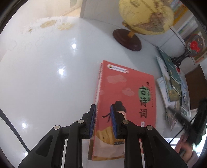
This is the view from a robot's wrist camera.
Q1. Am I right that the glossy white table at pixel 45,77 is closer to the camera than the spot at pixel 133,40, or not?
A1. Yes.

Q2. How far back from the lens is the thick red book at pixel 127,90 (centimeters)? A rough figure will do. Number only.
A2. 17

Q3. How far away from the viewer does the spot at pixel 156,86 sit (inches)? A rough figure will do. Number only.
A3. 10

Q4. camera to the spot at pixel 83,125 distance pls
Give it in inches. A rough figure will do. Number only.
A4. 3

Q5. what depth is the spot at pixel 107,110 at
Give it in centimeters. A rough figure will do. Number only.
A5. 15

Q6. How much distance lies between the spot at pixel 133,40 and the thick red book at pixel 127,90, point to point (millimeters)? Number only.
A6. 225

